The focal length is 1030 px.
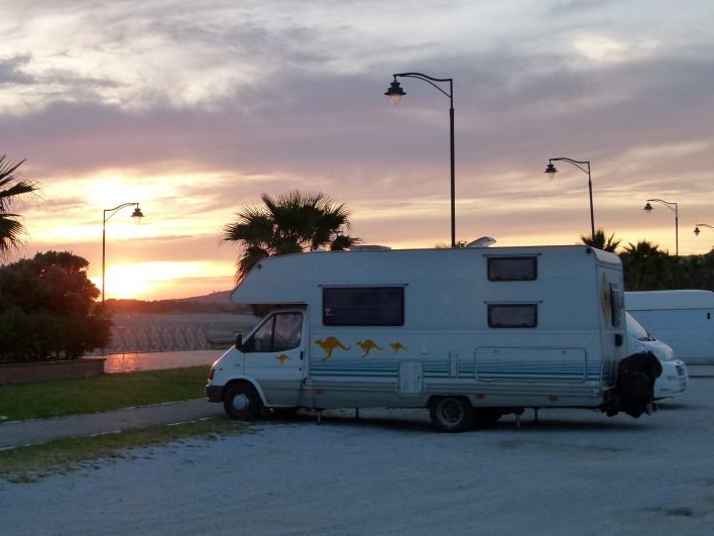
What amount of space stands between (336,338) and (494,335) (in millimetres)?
2770

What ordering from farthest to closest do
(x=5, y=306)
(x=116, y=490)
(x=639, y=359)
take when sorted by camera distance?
(x=5, y=306), (x=639, y=359), (x=116, y=490)

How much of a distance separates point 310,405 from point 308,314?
159 centimetres

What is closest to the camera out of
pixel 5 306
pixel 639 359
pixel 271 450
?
pixel 271 450

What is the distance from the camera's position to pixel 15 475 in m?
11.4

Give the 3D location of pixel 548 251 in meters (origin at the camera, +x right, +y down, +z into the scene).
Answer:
(3.09, -0.26, 16.75)

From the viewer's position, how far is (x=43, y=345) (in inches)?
1110

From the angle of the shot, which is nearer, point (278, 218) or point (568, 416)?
point (568, 416)

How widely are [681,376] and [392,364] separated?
6.58 m

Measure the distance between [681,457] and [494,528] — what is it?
560 centimetres

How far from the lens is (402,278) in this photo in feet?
57.3

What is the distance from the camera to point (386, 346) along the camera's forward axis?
57.3ft

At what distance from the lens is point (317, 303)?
17.9m

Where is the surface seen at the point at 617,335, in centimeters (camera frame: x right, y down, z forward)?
(435, 113, 1729)

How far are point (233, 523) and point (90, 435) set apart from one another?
6.73 m

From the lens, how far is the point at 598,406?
16.7 meters

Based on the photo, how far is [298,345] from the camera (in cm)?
1806

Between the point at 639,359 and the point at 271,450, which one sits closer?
the point at 271,450

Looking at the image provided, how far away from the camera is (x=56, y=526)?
29.4ft

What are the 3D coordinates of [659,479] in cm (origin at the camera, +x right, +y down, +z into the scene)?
(345, 243, 1182)

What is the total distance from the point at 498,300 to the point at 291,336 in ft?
12.3

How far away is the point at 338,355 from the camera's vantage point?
17767 millimetres
